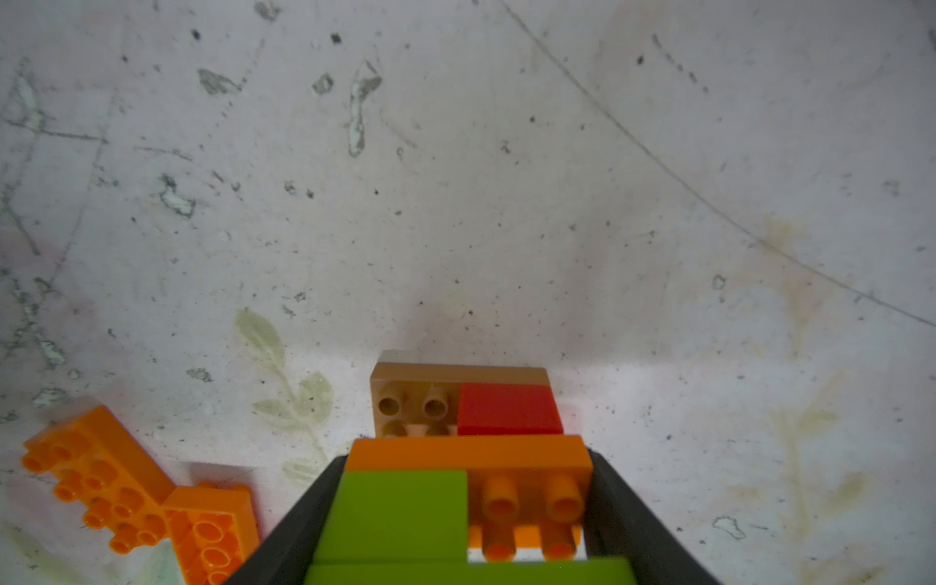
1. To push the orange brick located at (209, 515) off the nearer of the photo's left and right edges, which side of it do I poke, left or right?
Right.
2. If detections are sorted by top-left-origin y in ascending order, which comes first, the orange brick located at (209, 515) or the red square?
The red square.
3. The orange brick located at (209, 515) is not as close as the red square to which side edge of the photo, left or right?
Right.
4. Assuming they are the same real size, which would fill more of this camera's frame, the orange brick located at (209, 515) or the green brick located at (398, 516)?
The green brick.
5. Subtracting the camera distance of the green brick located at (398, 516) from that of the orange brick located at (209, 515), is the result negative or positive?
Positive.
